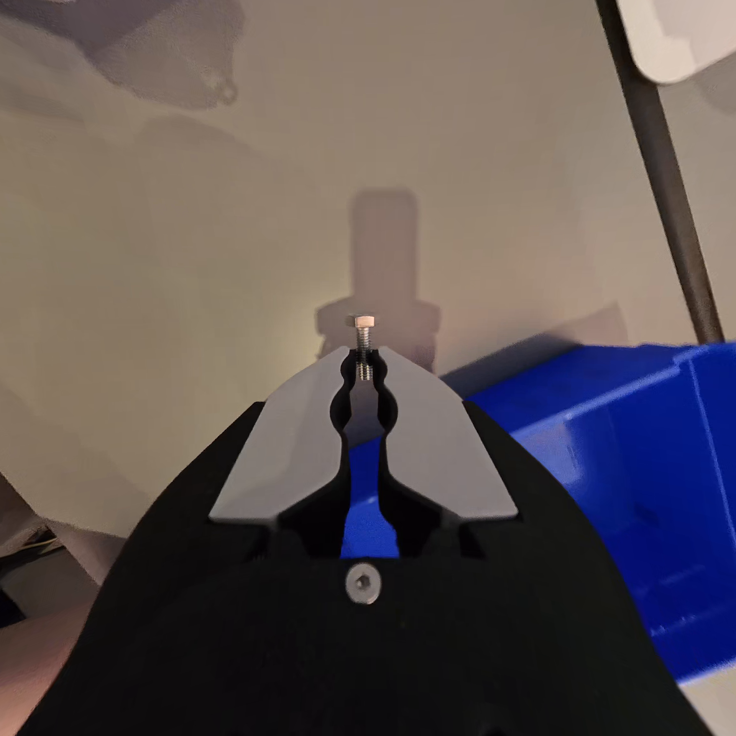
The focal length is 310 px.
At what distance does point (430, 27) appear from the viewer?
0.211 m

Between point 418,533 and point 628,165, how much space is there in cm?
31.2

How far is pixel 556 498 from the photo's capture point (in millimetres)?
68

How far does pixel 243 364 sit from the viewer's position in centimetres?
25.4

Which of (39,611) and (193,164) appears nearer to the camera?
(193,164)

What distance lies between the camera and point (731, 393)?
17.1 centimetres

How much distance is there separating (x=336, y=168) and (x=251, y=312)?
12.5cm

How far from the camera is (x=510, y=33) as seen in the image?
21.4 cm

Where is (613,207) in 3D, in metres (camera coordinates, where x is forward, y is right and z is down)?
(0.239, 0.190, -0.125)

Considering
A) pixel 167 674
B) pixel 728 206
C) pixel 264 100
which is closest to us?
pixel 167 674

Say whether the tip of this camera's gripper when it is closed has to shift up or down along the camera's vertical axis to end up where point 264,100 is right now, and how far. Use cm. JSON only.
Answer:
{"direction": "up", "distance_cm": 18.1}

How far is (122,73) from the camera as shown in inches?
8.27

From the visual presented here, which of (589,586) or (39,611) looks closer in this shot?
(589,586)

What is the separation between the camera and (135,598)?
0.170ft

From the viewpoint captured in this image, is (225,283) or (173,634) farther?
(225,283)

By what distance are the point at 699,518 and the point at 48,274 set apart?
0.523m

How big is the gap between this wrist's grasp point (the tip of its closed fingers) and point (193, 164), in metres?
0.203

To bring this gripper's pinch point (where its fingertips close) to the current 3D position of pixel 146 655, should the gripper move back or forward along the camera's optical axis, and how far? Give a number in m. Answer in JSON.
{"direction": "back", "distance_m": 0.103}

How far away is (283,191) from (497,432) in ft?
0.751

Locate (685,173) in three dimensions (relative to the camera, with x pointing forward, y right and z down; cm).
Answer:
(23.6, 24.3, -14.9)

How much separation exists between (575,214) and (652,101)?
0.090 m

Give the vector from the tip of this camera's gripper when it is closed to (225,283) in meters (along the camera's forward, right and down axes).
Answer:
(0.095, -0.110, -0.059)

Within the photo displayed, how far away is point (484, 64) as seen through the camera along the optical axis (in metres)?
0.217

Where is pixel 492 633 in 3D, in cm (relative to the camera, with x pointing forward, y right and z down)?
(4.5, 1.8, 3.9)

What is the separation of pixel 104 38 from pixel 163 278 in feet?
0.509

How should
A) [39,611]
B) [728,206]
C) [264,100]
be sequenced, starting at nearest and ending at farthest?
[264,100], [728,206], [39,611]

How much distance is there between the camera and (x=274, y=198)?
23.0 centimetres
